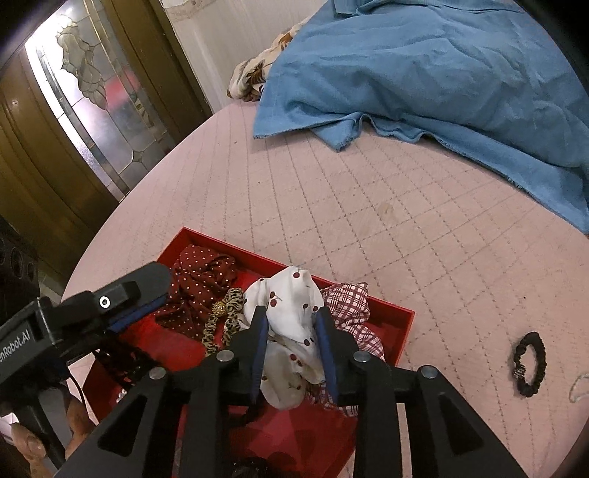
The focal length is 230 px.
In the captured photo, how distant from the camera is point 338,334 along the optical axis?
0.09m

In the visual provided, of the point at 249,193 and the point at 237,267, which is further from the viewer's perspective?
the point at 249,193

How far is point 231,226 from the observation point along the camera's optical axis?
0.26m

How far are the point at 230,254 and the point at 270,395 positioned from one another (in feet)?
0.43

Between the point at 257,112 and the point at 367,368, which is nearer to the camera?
the point at 367,368

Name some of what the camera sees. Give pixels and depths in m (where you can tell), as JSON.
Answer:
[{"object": "black hair tie", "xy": [530, 364]}, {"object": "red checked scrunchie", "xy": [350, 305], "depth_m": 0.127}, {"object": "blue cloth", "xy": [442, 73]}, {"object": "red tray", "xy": [399, 316], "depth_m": 0.136}, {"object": "glass-panelled door", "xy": [92, 91]}, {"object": "leopard-print scrunchie", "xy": [225, 313]}]

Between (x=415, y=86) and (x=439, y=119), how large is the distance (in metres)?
0.07

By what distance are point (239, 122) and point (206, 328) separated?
46.0 centimetres

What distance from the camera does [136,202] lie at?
39.4 cm

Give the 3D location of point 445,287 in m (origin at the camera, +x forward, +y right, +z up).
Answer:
(0.161, 0.134, -0.030)

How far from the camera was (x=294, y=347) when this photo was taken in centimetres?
10.7

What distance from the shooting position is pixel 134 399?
0.05m

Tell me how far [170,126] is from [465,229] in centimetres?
103.1

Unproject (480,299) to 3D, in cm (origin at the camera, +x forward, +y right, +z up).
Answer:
(14.4, 16.8, -4.0)

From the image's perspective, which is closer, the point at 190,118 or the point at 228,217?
the point at 228,217

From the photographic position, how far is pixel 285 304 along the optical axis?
0.12m

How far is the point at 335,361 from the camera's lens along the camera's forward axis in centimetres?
7.8

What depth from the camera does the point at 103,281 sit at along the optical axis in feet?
0.91
